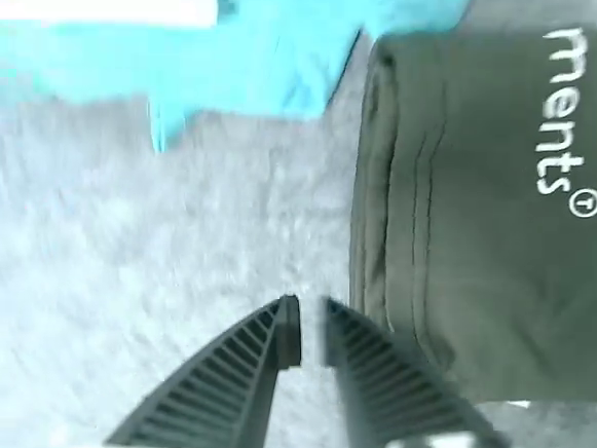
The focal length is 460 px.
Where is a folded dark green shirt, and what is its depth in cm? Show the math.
Location: (493, 192)
Endpoints: (503, 33), (503, 400)
Apparent size = 400 - 33 = 367 px
Actual size ~ 15.9 cm
Depth = focal length * actual size / apparent size = 460 * 15.9 / 367 = 19.9 cm
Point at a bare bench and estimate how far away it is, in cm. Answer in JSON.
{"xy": [124, 245], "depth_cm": 21.0}
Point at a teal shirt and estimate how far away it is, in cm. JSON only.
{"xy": [289, 48], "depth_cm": 18.0}
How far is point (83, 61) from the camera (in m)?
0.180
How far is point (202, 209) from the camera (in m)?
0.207
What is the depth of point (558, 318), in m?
0.208
